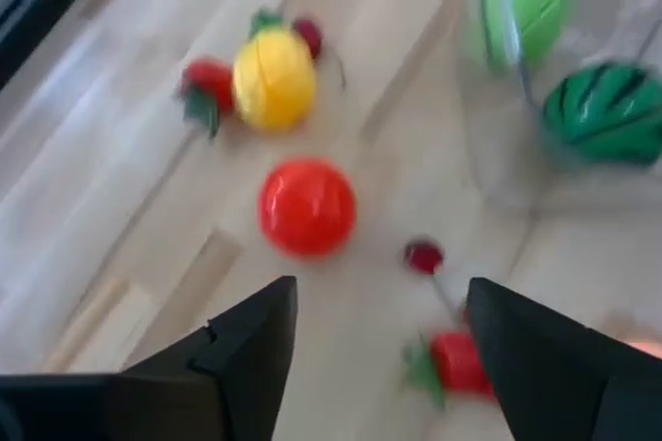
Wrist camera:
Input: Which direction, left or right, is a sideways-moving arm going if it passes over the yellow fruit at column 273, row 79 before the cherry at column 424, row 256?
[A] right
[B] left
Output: A
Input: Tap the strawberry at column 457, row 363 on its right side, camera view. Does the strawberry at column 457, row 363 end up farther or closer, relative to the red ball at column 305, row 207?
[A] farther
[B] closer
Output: B
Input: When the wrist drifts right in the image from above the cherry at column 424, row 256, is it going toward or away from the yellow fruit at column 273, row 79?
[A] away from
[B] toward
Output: A
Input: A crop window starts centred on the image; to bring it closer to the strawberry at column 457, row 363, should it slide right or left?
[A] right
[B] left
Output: A
